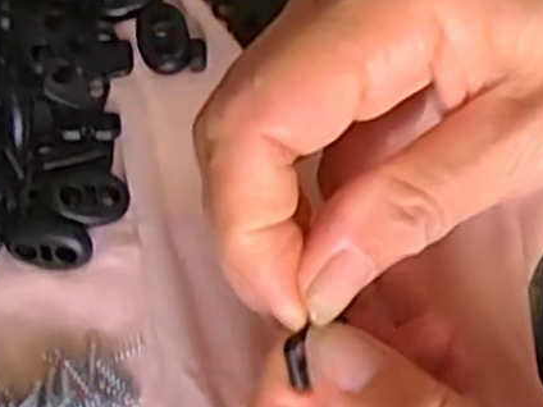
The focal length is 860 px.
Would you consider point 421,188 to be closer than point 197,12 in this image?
Yes

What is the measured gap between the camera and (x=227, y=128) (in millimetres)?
160

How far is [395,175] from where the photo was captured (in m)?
0.17

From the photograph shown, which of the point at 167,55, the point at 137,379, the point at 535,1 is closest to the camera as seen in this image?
the point at 535,1

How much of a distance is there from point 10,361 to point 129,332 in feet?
0.11

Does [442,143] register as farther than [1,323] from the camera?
No

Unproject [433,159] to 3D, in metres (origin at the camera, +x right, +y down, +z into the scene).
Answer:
(0.032, -0.009, 0.170)

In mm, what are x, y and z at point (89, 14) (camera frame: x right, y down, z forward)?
(-52, -54, 257)

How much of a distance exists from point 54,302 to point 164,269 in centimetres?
3.1

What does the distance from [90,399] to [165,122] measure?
0.262 ft

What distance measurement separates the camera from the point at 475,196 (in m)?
0.17

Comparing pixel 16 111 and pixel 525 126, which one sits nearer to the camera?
pixel 525 126

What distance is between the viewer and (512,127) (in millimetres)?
167

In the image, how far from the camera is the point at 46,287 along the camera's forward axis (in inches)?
9.21

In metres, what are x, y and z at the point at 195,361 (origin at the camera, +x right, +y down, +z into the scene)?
(-0.019, 0.040, 0.218)

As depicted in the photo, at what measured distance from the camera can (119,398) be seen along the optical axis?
221 mm

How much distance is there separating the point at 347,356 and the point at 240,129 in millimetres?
51

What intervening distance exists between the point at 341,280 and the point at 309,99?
0.124 ft

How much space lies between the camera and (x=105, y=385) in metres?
0.22

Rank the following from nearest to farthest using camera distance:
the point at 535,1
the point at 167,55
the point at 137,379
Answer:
the point at 535,1, the point at 137,379, the point at 167,55

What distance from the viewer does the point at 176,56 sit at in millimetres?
253

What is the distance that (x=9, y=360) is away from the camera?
0.23 m
